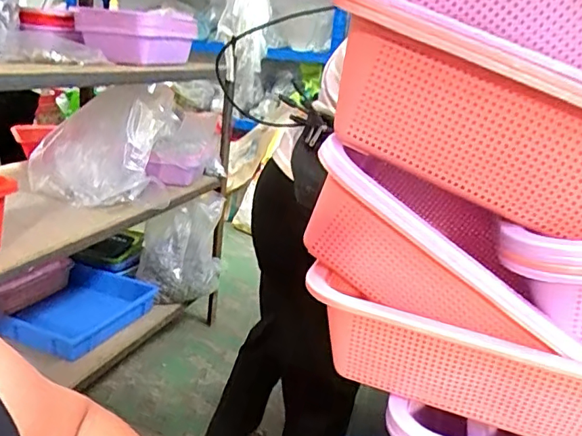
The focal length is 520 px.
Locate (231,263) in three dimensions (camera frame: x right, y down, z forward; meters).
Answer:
(-0.262, 0.197, 2.261)

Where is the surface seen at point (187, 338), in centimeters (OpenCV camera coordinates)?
(-35.6, 41.2, 177.1)

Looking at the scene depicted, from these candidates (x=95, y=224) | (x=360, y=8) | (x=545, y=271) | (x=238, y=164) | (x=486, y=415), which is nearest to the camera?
(x=360, y=8)

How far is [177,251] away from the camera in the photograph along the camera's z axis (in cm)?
155.5

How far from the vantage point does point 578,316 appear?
300 mm

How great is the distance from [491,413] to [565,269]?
123 mm

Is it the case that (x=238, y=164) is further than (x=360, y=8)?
Yes

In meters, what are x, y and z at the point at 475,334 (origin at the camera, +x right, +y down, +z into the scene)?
(0.111, 0.070, 0.311)

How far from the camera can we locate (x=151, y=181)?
4.491 ft

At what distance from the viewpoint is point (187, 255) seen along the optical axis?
5.115 ft

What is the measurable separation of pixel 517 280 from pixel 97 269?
151.1 centimetres

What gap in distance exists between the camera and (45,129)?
63.33 inches

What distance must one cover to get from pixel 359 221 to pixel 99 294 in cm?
143.2

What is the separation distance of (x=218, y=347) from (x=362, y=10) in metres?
1.620

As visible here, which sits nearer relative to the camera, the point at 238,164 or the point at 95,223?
the point at 95,223

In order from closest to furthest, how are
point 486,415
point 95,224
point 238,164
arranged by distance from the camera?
1. point 486,415
2. point 95,224
3. point 238,164

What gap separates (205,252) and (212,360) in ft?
1.195

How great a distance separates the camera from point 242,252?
8.113 ft

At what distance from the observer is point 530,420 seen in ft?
1.103

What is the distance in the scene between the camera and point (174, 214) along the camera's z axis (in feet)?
5.100

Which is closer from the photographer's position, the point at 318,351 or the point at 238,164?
the point at 318,351

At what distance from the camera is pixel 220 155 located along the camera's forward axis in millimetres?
1571

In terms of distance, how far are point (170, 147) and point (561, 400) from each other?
1273 millimetres
